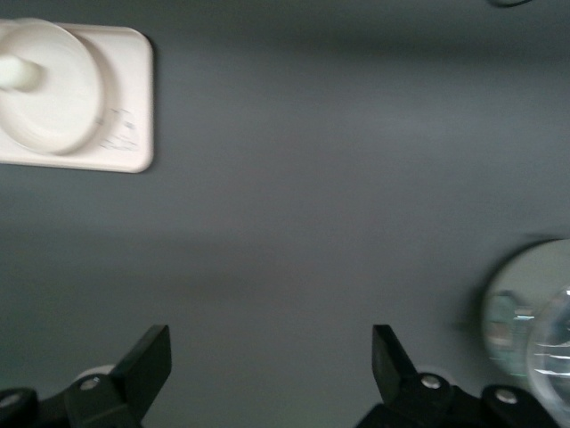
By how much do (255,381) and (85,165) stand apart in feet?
1.571

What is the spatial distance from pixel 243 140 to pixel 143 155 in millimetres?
166

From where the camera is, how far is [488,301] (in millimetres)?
533

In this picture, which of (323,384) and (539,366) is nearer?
(539,366)

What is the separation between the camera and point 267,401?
632 mm

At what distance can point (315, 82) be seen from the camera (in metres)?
0.531

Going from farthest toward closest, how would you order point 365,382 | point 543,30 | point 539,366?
point 365,382 > point 543,30 > point 539,366

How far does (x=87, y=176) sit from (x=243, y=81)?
309 millimetres

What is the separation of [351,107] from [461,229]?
0.264 m

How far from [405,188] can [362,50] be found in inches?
8.75

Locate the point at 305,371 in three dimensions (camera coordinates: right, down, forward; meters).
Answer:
(0.033, 0.280, 0.616)

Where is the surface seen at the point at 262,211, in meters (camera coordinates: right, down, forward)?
(-0.041, -0.006, 0.571)

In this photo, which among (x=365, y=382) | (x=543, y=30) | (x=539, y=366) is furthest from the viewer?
(x=365, y=382)

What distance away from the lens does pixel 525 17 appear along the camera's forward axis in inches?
19.53

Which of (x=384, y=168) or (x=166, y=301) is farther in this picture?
(x=166, y=301)

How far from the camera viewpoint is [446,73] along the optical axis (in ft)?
1.691

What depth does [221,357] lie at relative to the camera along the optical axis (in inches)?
24.49

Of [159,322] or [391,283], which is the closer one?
[391,283]

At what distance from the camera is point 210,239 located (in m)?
0.585

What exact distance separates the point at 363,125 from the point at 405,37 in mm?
141

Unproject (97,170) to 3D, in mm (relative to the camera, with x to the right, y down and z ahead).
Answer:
(-320, -75, 578)

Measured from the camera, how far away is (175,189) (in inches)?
22.60

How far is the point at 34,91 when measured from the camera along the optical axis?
0.552m
